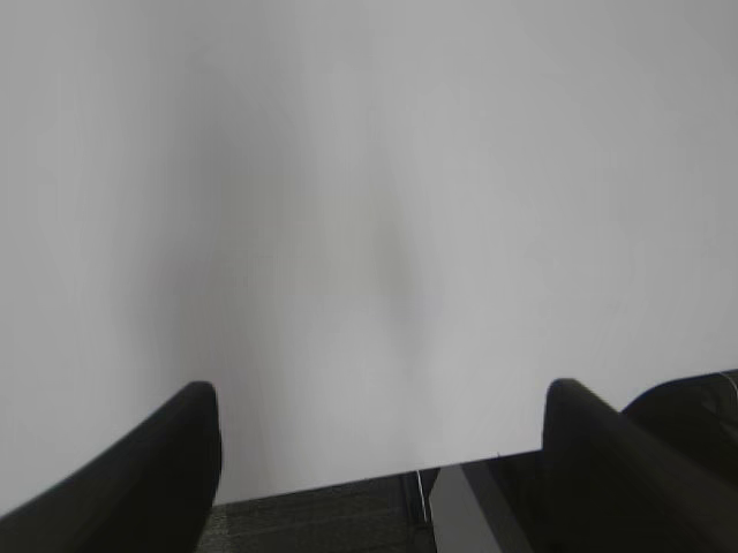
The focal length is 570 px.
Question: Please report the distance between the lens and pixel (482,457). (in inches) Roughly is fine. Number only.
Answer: 12

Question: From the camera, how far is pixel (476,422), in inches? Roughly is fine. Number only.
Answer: 12

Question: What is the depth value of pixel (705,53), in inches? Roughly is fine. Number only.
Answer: 12

